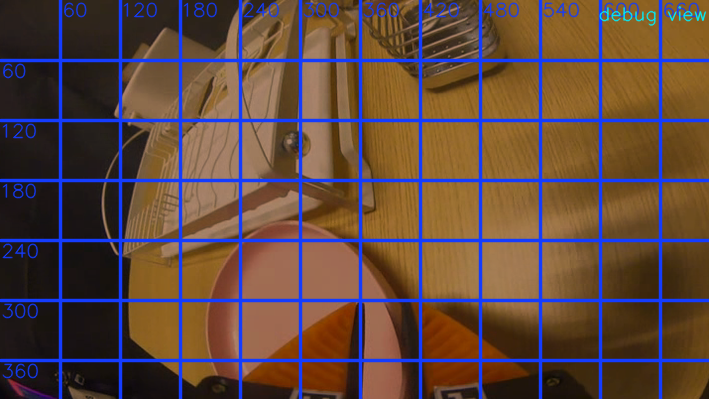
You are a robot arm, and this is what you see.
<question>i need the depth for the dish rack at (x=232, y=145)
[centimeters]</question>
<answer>Estimated at 37.6 centimetres.</answer>
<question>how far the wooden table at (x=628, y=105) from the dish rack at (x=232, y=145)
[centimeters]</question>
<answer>39.2 centimetres or so.</answer>
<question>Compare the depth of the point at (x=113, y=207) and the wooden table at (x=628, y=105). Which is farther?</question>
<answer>The point at (x=113, y=207), it's more distant.</answer>
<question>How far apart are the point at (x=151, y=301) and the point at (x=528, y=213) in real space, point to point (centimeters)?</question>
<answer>About 59.4 centimetres apart.</answer>
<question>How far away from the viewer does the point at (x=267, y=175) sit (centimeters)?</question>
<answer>Around 15.5 centimetres.</answer>
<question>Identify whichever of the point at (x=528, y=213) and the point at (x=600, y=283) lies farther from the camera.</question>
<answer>the point at (x=528, y=213)</answer>
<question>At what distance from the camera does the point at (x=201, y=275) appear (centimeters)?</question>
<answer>Roughly 35.1 centimetres from the viewpoint.</answer>
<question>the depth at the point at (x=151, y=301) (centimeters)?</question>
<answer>Maybe 47.3 centimetres.</answer>
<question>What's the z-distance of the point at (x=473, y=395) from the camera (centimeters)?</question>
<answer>That's 6.6 centimetres.</answer>
